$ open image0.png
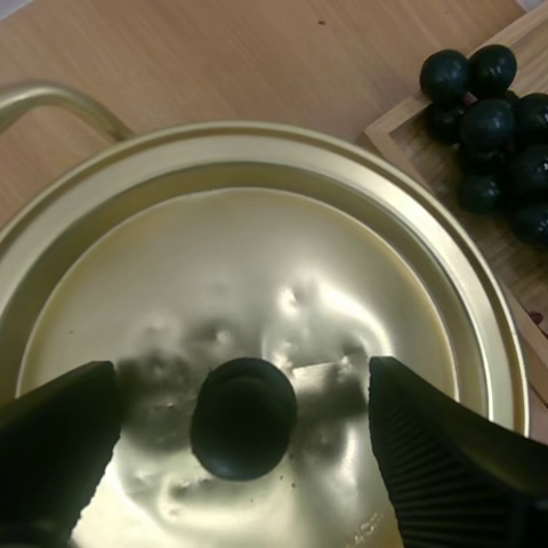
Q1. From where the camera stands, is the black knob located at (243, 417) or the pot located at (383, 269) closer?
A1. The black knob.

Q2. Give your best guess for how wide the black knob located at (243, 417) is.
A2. 2 centimeters.

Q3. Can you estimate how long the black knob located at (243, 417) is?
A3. 3 centimeters.

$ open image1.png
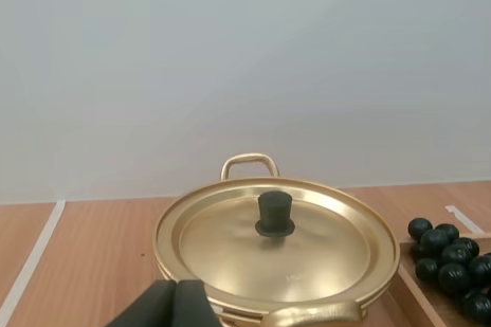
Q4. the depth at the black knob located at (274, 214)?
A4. 28 centimeters.

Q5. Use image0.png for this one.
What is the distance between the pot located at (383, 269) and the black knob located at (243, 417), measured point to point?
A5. 7 centimeters.

